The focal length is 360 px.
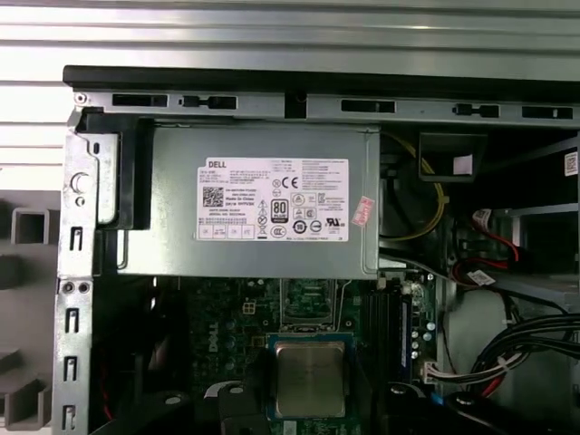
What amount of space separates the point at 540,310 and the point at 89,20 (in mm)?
479

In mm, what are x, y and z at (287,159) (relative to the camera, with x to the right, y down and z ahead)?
(-1, -32, 185)

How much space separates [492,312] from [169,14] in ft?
1.398

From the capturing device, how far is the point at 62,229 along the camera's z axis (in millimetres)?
168

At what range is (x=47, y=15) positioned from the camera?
34.3 cm

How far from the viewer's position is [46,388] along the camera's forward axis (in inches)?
11.69

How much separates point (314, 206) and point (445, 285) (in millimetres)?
210

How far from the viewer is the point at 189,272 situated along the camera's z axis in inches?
7.20

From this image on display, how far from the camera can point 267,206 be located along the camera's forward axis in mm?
185

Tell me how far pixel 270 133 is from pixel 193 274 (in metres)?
0.082

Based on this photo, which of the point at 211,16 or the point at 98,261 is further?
the point at 211,16

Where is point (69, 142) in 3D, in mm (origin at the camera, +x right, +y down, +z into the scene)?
(-106, -38, 169)

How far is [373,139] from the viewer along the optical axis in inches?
7.35

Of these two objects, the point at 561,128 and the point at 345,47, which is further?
the point at 345,47

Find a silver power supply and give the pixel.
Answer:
(262, 212)

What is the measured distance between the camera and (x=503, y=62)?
354mm

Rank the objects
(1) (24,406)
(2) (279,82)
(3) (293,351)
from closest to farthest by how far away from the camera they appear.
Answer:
1. (3) (293,351)
2. (2) (279,82)
3. (1) (24,406)

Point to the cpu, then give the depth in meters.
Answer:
(310, 376), 0.150 meters

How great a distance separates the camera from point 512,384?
342 mm
